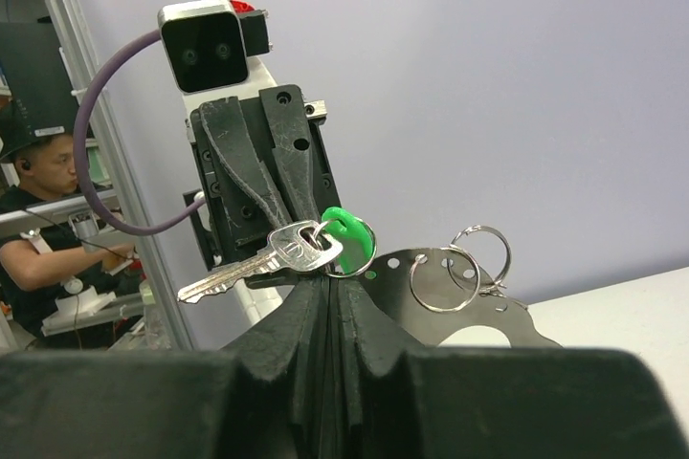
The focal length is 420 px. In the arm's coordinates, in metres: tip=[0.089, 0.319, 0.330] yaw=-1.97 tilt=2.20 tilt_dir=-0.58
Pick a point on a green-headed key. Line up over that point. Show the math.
Green-headed key: at (345, 234)
Spot straight below the gripper: (329, 279)
Gap right in the picture: about 0.009 m
Gap up in the picture: about 0.012 m
Picture right, in the arm's axes = (cos(yaw), sin(yaw)) = (cos(-1.97), sin(-1.97)) = (-0.389, -0.921)
Picture up, in the arm's axes = (-sin(yaw), cos(yaw)) = (0.921, -0.389)
Move = gap right * picture right + gap up * picture up = 0.009 * (-0.389, -0.921) + 0.012 * (0.921, -0.389) = (0.008, -0.013) m
Goal = tip + move = (0.089, 0.319) + (0.008, -0.013) = (0.097, 0.306) m
Length of the move = sqrt(0.008^2 + (-0.013)^2) = 0.015 m
Already lined up (within 0.02 m)? 0.015 < 0.02, so yes
